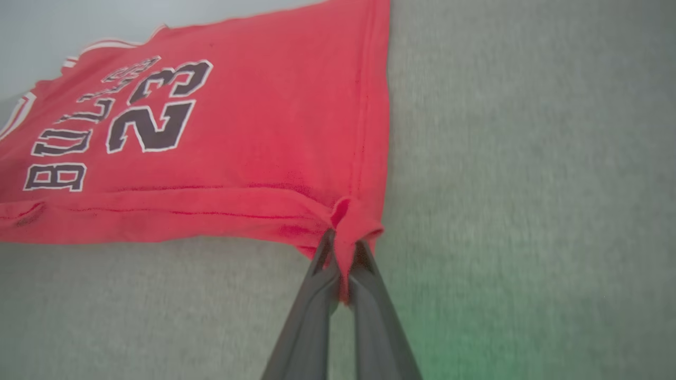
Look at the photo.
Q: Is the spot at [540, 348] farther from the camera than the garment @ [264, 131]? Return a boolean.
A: False
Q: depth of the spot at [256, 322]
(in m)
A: ~0.135m.
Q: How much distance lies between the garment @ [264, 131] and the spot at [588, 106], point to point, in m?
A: ~0.184m.
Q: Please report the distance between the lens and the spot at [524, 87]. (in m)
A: ~0.147m.
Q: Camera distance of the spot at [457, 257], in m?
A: ~0.122m.
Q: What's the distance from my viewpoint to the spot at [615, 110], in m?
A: ~0.132m.
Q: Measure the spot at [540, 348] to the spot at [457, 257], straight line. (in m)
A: ~0.047m.
